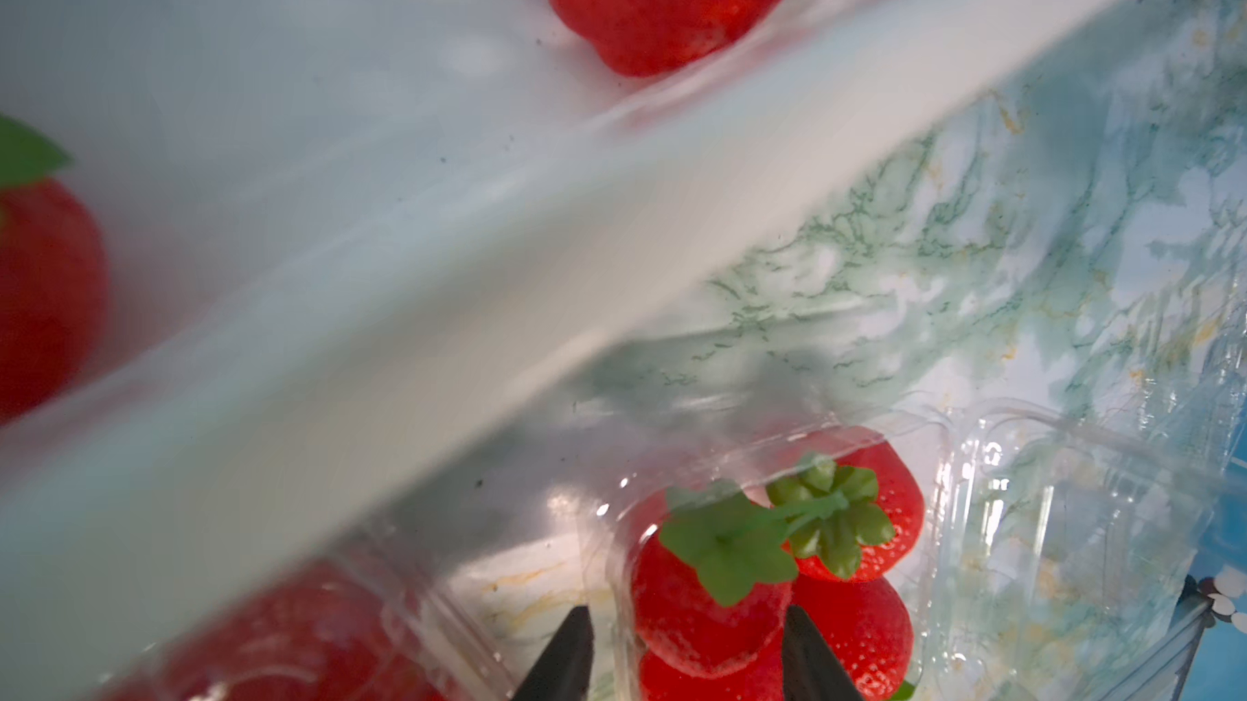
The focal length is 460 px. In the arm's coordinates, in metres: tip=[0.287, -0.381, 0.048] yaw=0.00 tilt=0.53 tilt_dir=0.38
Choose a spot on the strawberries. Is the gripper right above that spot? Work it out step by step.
Strawberries: pixel (712, 625)
Going straight down, the gripper lands at: (654, 599)
Offset right in the picture: about 0.009 m
Offset up in the picture: about -0.003 m
Picture right, in the arm's axes = (cos(yaw), sin(yaw)) = (cos(0.00), sin(0.00)) = (1.000, 0.000)
Picture up, in the arm's axes = (-sin(yaw), cos(yaw)) = (0.000, 1.000)
Move = offset right * picture right + offset up * picture up = 0.009 * (1.000, 0.000) + (-0.003) * (0.000, 1.000) = (0.009, -0.003) m
New position = tip + move = (0.287, -0.381) + (0.009, -0.003) = (0.296, -0.384) m
Length of the move = sqrt(0.009^2 + (-0.003)^2) = 0.009 m
Lined up (within 0.02 m)? 0.009 < 0.02, so yes
